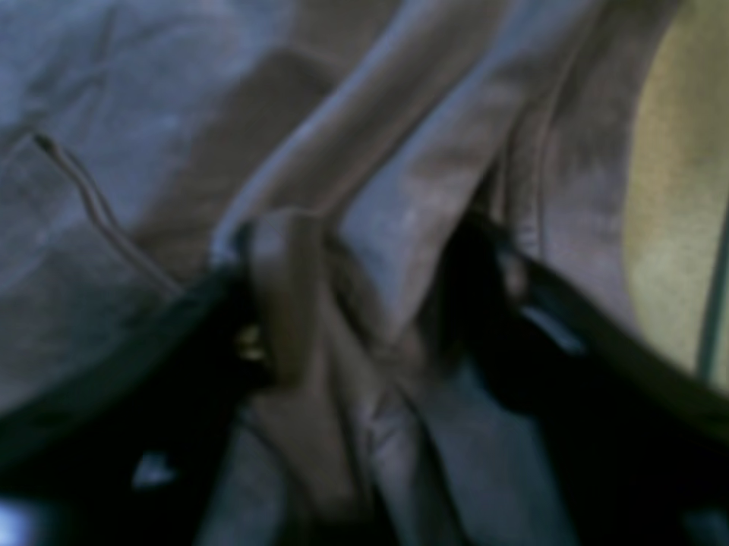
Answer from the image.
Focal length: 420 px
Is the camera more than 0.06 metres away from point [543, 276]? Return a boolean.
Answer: True
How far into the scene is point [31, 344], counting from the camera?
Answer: 0.111 metres
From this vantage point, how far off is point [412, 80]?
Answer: 0.098 metres
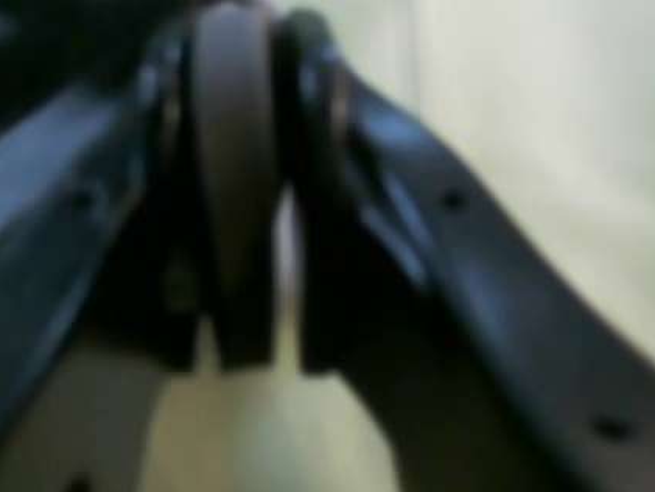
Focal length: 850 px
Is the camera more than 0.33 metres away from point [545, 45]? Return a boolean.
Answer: True
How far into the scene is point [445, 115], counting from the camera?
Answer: 0.385 metres
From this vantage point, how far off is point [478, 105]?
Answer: 0.392 metres
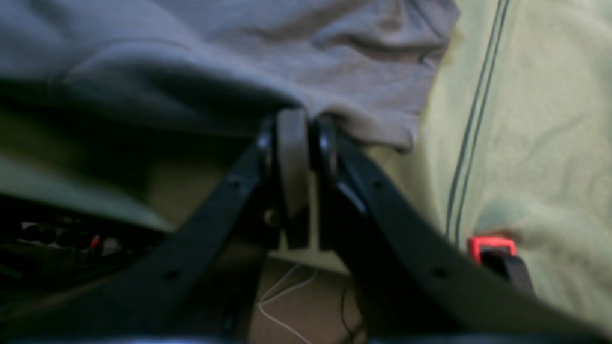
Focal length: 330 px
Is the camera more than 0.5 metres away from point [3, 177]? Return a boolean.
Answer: False
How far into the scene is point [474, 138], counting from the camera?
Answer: 0.238 metres
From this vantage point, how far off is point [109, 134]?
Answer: 0.210 metres
